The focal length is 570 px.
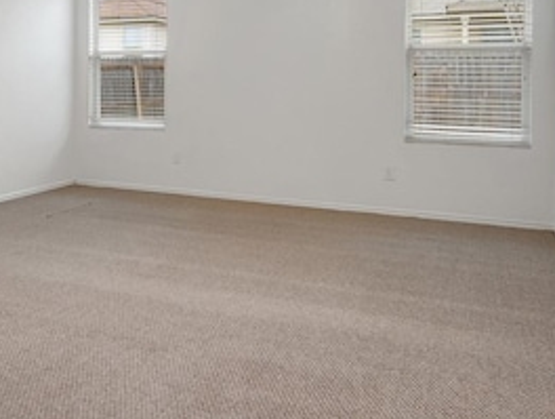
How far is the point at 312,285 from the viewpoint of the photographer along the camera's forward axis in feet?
10.9

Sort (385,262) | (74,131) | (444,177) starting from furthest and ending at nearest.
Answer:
(74,131), (444,177), (385,262)

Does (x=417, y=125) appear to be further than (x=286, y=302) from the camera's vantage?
Yes

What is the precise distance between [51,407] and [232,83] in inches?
151

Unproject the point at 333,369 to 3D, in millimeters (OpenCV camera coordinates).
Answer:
(186, 582, 2394)

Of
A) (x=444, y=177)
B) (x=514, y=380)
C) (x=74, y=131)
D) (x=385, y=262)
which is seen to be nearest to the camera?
(x=514, y=380)

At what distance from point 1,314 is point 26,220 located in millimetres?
1924

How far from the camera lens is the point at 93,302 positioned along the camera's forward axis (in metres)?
2.89

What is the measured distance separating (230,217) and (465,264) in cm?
182

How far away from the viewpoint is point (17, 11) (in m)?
4.85

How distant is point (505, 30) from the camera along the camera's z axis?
4.71 m

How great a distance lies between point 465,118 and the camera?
4.93 m

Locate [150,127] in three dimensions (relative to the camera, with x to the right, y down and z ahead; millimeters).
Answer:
(-1311, -847, 5679)

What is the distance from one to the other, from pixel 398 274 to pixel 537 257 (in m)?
1.02

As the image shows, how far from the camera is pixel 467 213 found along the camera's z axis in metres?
4.98

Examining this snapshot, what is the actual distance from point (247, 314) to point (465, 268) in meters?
1.53

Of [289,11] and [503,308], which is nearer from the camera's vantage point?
[503,308]

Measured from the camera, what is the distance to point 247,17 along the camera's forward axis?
5.15 meters

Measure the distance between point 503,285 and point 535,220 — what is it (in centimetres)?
159

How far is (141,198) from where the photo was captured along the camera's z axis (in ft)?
17.7

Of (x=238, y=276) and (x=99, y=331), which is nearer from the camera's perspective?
(x=99, y=331)

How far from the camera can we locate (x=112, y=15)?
563 cm

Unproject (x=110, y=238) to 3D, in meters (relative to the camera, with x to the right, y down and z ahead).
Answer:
(-1.19, 0.19, 4.00)
